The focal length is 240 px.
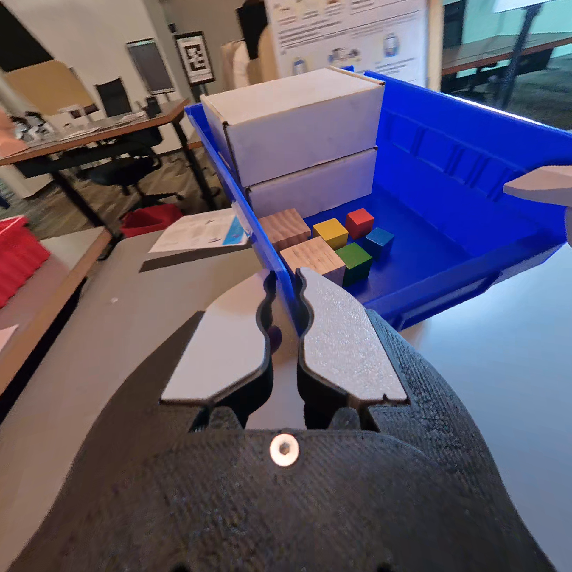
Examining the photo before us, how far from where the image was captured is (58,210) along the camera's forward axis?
3253 millimetres

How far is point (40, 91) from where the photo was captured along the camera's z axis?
55.38 inches

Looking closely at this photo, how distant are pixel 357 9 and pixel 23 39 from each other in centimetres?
181.4

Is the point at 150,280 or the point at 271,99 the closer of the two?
the point at 271,99

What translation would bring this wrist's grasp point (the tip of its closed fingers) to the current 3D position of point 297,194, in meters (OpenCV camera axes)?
(0.012, -0.088, 0.108)

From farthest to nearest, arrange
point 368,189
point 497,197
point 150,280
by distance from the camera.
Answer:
point 150,280, point 368,189, point 497,197

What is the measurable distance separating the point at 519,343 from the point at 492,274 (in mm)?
262

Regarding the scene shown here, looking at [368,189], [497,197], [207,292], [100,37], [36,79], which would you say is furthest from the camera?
[100,37]

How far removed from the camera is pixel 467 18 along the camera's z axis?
287.7 cm

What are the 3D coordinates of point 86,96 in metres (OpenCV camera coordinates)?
(-1.237, -1.174, 1.491)

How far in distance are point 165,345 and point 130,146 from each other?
1.930m

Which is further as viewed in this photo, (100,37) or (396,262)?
(100,37)

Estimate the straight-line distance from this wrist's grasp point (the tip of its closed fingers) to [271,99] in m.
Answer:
0.177

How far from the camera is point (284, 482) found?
45 millimetres

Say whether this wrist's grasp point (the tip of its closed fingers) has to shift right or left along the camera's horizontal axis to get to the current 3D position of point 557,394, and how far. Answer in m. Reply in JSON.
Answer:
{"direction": "right", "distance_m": 0.310}

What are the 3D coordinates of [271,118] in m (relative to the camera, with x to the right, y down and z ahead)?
(-0.012, -0.139, 0.198)

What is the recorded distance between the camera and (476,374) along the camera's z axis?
0.998ft

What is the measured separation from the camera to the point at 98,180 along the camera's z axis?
81.92 inches

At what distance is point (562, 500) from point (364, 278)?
0.272 m

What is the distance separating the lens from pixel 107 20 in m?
3.050

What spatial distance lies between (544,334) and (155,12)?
17.543ft

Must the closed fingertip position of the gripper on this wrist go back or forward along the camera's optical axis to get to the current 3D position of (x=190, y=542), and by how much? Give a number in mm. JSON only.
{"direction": "back", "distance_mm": 106}

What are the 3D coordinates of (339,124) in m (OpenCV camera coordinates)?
(0.050, -0.151, 0.224)

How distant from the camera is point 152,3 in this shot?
10.864 feet

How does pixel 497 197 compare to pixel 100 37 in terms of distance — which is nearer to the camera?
pixel 497 197

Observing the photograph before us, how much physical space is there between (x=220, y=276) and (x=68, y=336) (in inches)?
12.83

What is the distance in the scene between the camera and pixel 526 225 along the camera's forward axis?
0.181m
